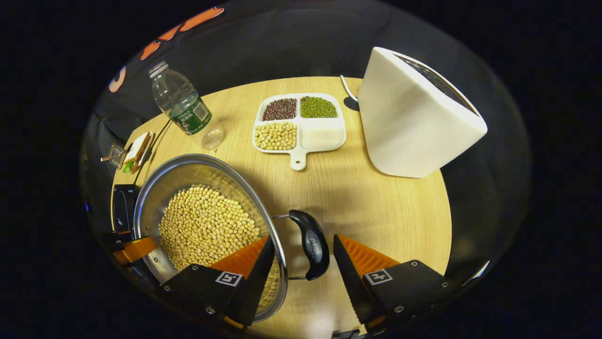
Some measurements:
| spatial distance the surface at <369, 249> to the surface at <341, 80> | 413 mm |
| est. distance the surface at <233, 217> to the surface at <360, 171> | 196 mm |
| the surface at <369, 249> range from camera | 105 mm |
